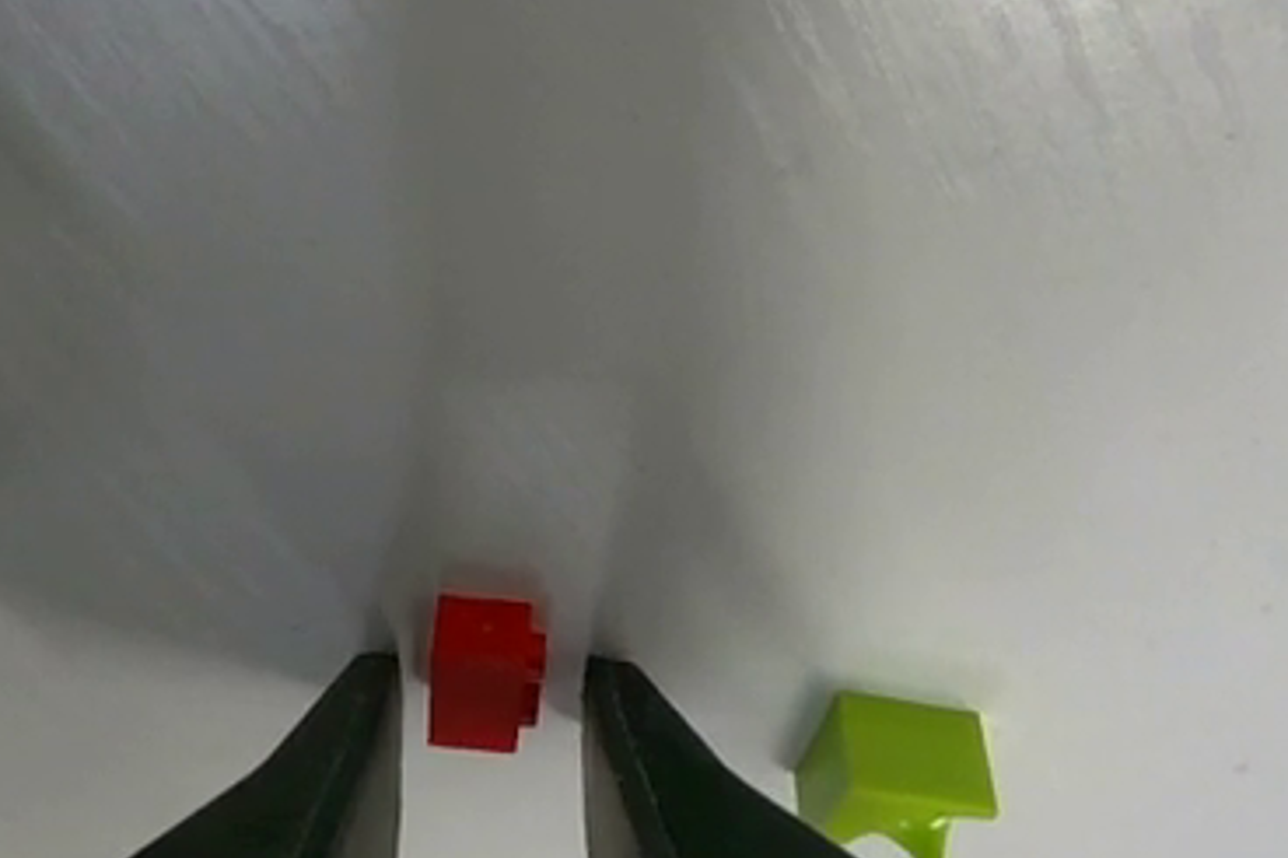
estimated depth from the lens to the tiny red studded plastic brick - 14 cm
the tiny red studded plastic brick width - 1 cm
